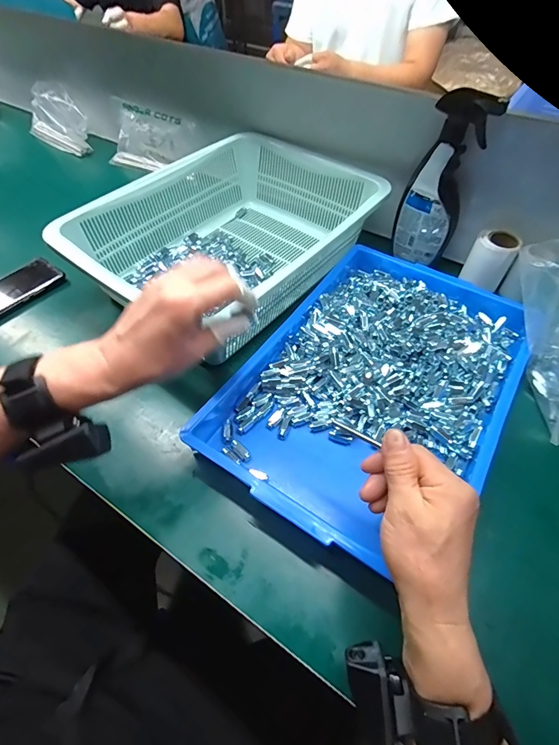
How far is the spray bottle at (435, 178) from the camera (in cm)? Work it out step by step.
Endpoints: (478, 90), (404, 261)
True size ≈ 27.3 cm
Size in the image = √((478 − 404)² + (261 − 90)²) = 186 px
Focal length ≈ 380 px
Depth = focal length × true size / size in the image = 380 × 27.3 / 186 = 55.8 cm
